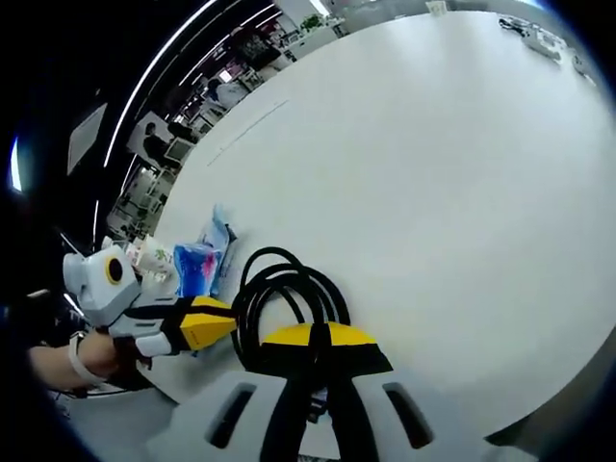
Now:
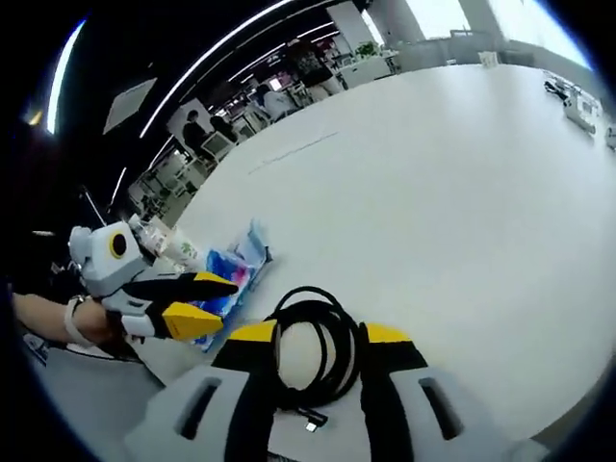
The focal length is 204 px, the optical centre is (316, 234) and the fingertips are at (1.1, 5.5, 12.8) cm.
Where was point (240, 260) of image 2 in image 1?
[209, 248]
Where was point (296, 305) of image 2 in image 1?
[259, 276]
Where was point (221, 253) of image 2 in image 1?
[187, 246]
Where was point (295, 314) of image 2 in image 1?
[261, 287]
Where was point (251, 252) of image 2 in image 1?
[217, 237]
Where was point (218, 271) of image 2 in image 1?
[187, 266]
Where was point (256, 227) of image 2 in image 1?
[219, 211]
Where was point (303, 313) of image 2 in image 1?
[269, 284]
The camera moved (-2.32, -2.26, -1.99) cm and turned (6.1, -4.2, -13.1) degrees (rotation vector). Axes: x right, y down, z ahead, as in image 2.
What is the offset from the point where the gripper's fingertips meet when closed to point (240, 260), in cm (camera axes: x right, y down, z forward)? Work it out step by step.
In image 1: (209, 248)
Lens distortion: too large to triangulate
Depth ~ 25.2 cm
Right of the camera ~ -9.9 cm
Down from the camera ~ 3.3 cm
Offset = (right, down, depth) - fingertips = (-9.9, 3.3, 25.2) - (1.1, 5.5, 12.8) = (-11.0, -2.2, 12.4) cm
Is that point where the fingertips would close? no
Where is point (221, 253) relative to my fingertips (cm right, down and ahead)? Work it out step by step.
In image 1: (187, 246)
Lens distortion: too large to triangulate
Depth ~ 25.1 cm
Right of the camera ~ -12.6 cm
Down from the camera ~ 2.5 cm
Offset = (right, down, depth) - fingertips = (-12.6, 2.5, 25.1) - (1.1, 5.5, 12.8) = (-13.7, -3.0, 12.3) cm
Is that point where the fingertips would close? no
